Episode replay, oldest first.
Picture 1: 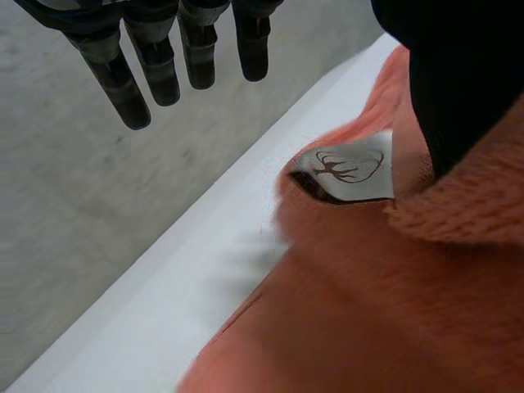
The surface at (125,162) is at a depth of 54cm.
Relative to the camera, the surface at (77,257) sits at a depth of 49cm.
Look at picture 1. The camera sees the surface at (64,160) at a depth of 49cm.
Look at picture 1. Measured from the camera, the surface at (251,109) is 69cm away.
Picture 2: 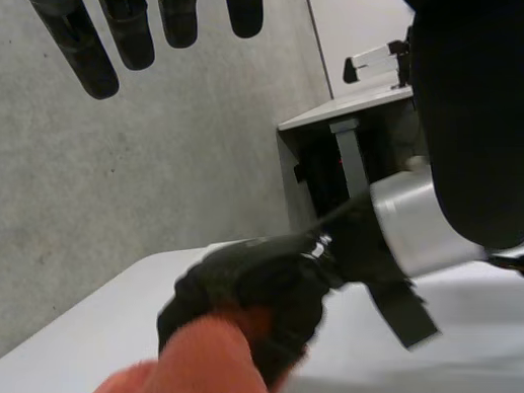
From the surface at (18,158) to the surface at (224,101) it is 78cm.
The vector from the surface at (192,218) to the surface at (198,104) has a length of 36cm.
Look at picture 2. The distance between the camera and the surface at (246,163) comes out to 143cm.
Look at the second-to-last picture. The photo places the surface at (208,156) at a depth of 63cm.
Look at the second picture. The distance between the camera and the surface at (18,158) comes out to 68cm.
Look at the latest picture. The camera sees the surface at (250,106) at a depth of 154cm.
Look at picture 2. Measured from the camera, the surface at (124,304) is 67cm away.
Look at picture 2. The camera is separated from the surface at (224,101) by 136cm.
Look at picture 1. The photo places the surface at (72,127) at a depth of 50cm.
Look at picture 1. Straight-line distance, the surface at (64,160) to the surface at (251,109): 37cm.
